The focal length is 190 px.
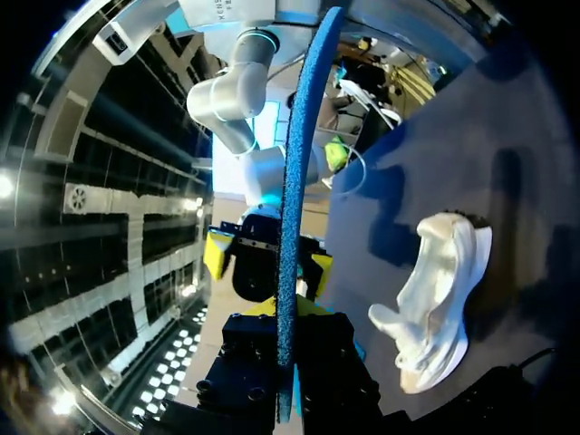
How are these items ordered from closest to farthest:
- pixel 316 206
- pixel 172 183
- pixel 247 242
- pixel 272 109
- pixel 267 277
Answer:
pixel 247 242
pixel 267 277
pixel 272 109
pixel 316 206
pixel 172 183

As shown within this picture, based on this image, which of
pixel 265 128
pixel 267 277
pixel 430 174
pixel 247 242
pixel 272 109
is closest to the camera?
pixel 247 242

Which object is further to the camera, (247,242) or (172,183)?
(172,183)

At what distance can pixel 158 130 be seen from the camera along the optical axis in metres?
3.728

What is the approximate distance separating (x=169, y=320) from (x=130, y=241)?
138.85 inches

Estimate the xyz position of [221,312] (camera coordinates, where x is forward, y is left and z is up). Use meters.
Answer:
(2.401, 0.952, -1.284)

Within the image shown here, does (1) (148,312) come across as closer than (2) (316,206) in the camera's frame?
No

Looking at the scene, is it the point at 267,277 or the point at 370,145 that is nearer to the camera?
the point at 267,277

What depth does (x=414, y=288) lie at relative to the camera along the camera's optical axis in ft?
0.711

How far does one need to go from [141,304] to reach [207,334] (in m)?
3.848

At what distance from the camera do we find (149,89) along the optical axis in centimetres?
285.0

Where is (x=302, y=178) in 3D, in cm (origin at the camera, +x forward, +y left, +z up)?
(6.2, -0.5, 1.5)

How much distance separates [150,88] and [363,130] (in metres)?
5.031

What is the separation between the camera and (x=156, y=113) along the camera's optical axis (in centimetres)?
342.5

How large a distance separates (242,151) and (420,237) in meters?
0.523

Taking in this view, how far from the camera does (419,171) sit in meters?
0.346

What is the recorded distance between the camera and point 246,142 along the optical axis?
20.52 inches

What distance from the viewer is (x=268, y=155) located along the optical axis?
356mm

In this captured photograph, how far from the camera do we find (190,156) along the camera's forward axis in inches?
214.48

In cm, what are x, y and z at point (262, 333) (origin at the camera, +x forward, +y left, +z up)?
(6.2, 1.0, -4.1)

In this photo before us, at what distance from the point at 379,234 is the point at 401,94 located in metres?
1.836

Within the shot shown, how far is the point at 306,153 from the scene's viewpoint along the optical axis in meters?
0.061

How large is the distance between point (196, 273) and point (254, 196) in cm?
719.0
